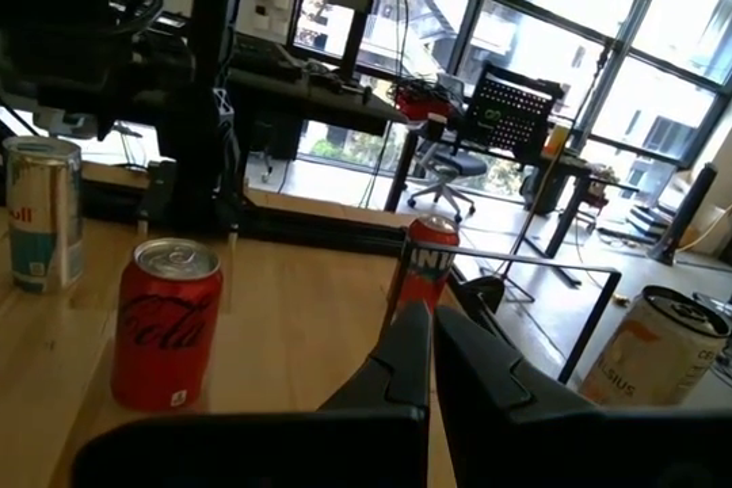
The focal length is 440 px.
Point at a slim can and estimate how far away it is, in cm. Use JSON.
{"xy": [42, 157], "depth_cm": 35.8}
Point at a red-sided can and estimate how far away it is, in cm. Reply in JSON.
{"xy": [171, 275], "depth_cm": 28.7}
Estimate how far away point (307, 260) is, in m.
0.607
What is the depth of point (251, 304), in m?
0.485
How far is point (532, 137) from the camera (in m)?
2.384
